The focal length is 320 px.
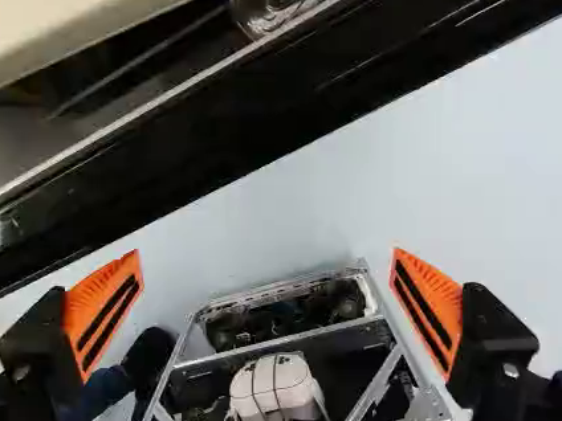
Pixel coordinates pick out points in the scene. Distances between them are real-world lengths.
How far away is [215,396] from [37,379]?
740 millimetres

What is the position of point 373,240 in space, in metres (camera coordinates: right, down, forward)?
(0.274, 0.088, 0.978)

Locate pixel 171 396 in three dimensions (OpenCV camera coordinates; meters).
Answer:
(-0.254, 0.429, 0.746)

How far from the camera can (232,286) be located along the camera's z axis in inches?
40.68

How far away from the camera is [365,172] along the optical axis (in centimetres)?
91.4

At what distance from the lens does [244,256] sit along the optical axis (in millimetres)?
998

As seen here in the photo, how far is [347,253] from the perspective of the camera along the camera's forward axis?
0.992m

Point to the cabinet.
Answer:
(224,122)

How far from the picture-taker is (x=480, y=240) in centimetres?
97.8

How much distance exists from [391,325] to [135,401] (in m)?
0.938

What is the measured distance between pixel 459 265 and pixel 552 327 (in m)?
0.396

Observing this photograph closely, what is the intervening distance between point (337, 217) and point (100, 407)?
87.7 cm

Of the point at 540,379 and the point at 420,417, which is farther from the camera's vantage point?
the point at 420,417

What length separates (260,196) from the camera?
93.5 centimetres

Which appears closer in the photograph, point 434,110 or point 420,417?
point 420,417

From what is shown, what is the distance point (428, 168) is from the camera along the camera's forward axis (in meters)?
0.910

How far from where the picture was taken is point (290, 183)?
0.924 metres

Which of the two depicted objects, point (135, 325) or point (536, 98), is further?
point (135, 325)
